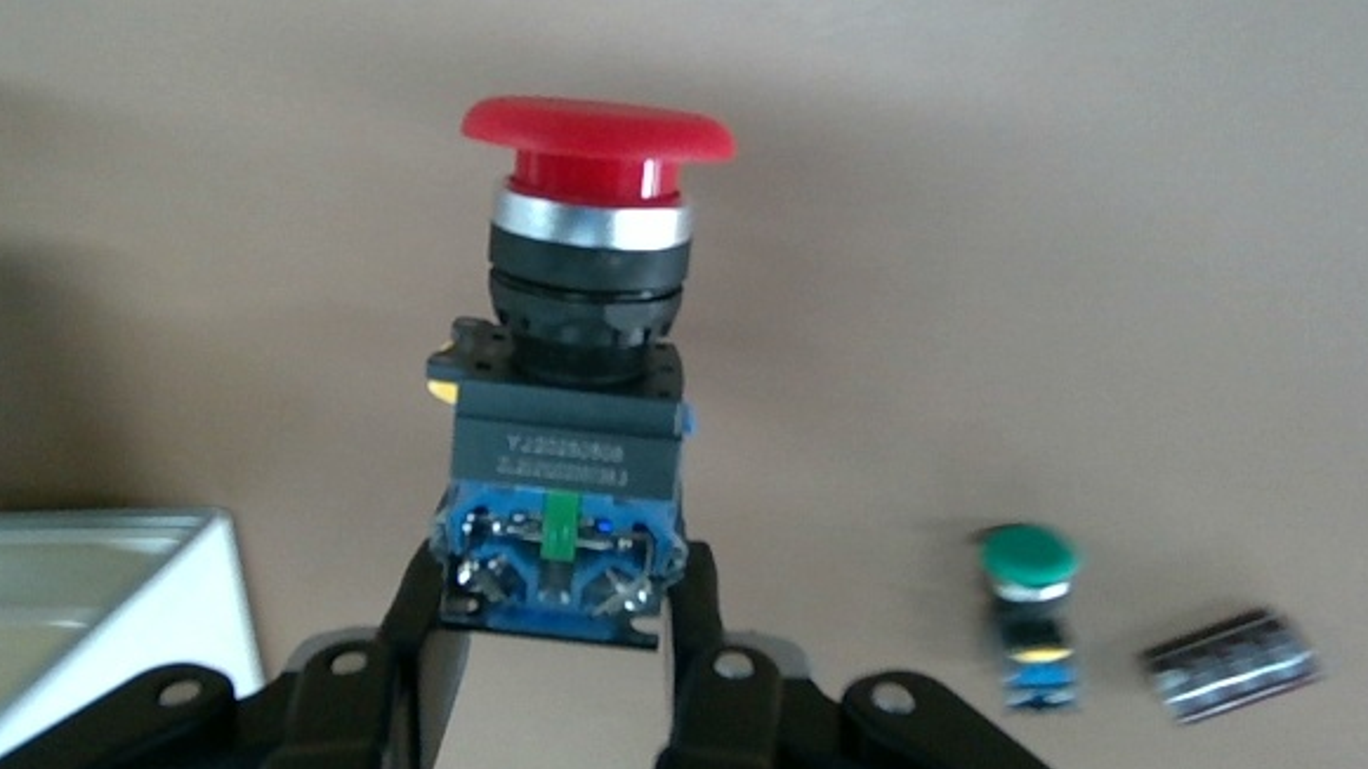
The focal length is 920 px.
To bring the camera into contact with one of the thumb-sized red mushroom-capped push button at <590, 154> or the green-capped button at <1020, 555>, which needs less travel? the thumb-sized red mushroom-capped push button
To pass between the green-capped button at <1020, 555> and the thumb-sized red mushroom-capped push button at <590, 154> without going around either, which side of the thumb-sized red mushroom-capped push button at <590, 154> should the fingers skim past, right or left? right
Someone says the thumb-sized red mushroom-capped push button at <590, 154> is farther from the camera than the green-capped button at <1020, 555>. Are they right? no
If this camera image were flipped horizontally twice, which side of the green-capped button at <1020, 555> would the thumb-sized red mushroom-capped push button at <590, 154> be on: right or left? left
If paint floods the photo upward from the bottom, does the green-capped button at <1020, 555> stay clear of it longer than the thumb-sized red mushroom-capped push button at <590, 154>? no
